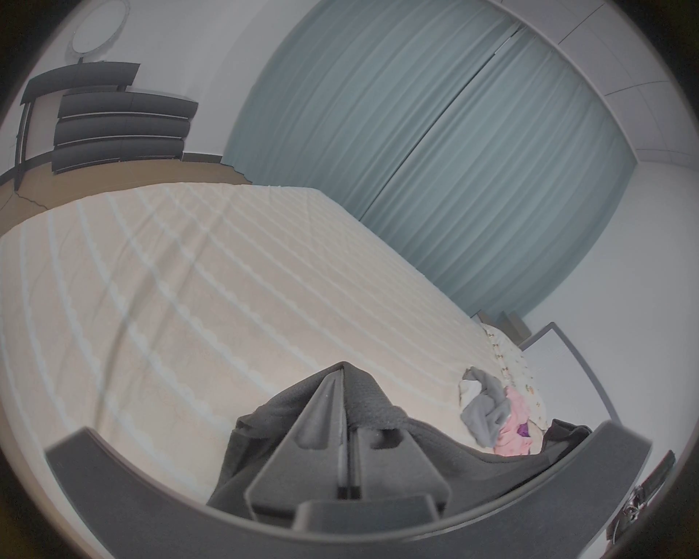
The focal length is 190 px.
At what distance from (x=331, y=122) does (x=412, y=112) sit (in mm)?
612

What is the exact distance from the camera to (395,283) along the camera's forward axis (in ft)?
2.49

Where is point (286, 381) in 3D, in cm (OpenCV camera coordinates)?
(-9.0, 14.7, 24.5)

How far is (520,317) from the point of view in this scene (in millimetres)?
1332

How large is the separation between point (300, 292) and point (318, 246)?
23.4cm

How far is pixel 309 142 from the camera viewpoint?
131.2 centimetres

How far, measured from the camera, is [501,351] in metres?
0.93

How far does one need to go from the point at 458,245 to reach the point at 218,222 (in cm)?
147.9

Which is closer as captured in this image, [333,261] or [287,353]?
[287,353]

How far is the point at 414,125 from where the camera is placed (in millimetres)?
1060

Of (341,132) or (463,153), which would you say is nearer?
(463,153)

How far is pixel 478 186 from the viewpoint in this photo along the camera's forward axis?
1.10 metres

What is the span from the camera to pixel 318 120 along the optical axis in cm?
121.9

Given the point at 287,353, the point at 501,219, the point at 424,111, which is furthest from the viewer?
the point at 501,219

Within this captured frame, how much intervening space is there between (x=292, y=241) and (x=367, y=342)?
342mm

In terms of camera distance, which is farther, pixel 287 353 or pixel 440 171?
pixel 440 171

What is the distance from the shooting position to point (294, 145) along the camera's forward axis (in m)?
1.35

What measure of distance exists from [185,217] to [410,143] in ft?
4.58

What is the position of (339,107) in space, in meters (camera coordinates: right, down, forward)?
(-0.073, -1.318, 1.137)

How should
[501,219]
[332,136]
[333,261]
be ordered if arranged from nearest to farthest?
[333,261]
[501,219]
[332,136]

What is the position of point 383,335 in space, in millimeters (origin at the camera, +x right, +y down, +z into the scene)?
(87, 141, 460)

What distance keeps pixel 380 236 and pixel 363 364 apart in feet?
4.08

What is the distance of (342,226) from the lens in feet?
2.92
